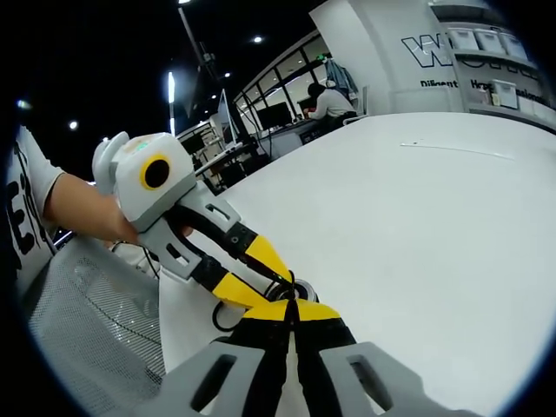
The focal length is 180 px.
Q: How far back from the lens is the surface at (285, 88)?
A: The surface at (285, 88) sits about 132.2 in away.
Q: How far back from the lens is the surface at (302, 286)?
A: The surface at (302, 286) sits about 5.3 in away.
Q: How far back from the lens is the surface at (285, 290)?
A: The surface at (285, 290) sits about 5.5 in away.
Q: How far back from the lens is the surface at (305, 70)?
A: The surface at (305, 70) sits about 109.6 in away.
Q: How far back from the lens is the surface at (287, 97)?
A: The surface at (287, 97) sits about 136.0 in away.
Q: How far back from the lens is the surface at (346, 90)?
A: The surface at (346, 90) sits about 71.4 in away.
